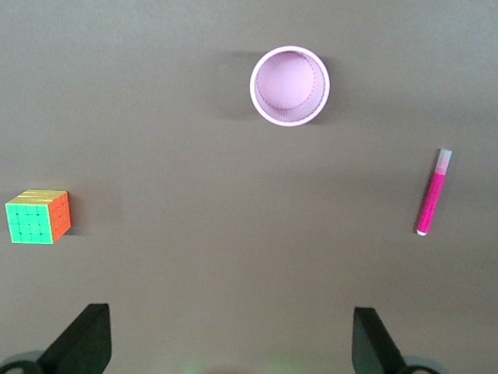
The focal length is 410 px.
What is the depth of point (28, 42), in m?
0.551
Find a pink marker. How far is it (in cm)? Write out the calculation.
Location: (437, 181)
Edge pixels: (421, 235), (446, 149)
Span in pixels = √((446 - 421)² + (235 - 149)²) = 90 px
True span ≈ 13.1 cm
Depth = focal length · true span / span in pixels = 410 · 13.1 / 90 = 59.7 cm
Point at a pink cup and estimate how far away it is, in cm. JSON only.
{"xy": [291, 81], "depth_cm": 55.6}
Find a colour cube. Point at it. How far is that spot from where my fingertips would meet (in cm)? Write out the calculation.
Where the fingertips would meet: pixel (231, 332), depth ≈ 16.4 cm
Colour cube: pixel (37, 213), depth ≈ 56.0 cm
Forward = object depth - fingertip depth = 56.0 - 16.4 = 39.6 cm
Right of the fingertips ≈ -28.9 cm
Down from the fingertips ≈ -1.1 cm
Distance = √(forward² + right² + down²) = √(39.6² + (-28.9)² + (-1.1)²) = 49.0 cm
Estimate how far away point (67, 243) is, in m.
0.639
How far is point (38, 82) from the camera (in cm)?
56.6
